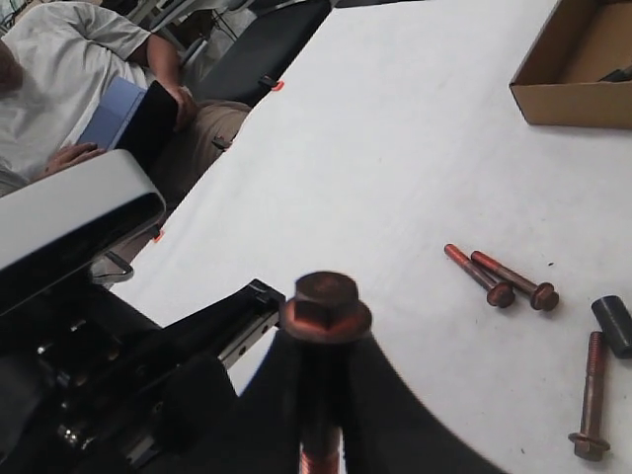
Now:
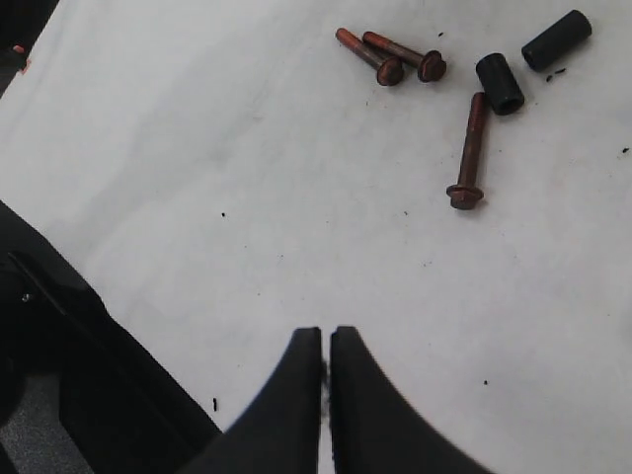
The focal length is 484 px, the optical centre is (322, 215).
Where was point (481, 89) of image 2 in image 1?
[598, 328]
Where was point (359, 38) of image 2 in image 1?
[468, 256]
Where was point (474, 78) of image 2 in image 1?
[589, 315]
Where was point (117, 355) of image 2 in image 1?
out of view
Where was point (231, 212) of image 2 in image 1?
hidden
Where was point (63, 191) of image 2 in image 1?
hidden
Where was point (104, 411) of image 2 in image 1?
out of view
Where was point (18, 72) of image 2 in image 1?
[151, 240]
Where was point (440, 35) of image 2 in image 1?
[550, 264]
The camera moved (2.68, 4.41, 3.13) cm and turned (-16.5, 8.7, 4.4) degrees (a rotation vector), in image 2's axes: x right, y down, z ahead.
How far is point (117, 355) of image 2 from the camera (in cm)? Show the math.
Match in image 1: out of view, so can't triangulate
Estimated depth ≈ 39.3 cm
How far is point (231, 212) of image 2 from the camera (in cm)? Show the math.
Match in image 1: hidden, so can't triangulate
Estimated depth ≈ 38.0 cm
